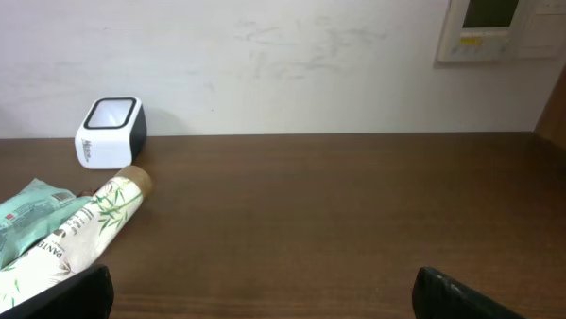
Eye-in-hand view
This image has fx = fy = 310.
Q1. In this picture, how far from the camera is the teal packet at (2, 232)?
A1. About 0.286 m

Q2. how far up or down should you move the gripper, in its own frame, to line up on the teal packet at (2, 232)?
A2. 0.102 m down

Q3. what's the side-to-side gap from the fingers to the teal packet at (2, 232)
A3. 0.245 m to the left

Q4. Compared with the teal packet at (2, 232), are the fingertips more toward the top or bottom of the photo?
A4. Bottom

